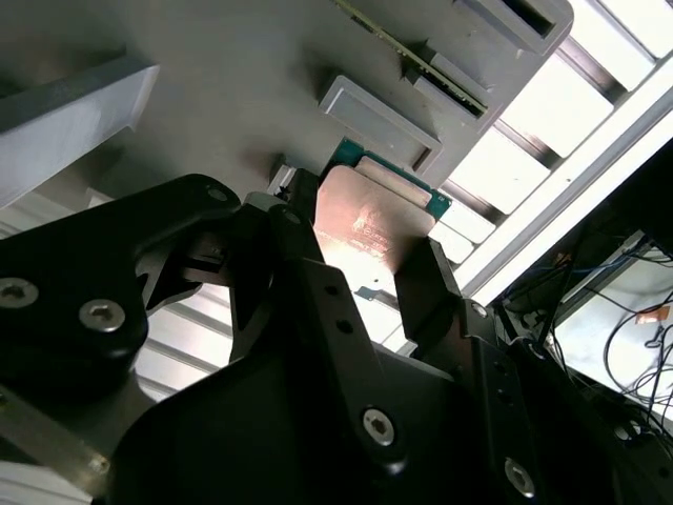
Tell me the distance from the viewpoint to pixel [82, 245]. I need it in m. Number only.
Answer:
0.07
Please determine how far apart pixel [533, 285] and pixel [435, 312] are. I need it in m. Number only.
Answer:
1.22
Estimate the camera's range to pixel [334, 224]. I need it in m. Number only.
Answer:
0.14
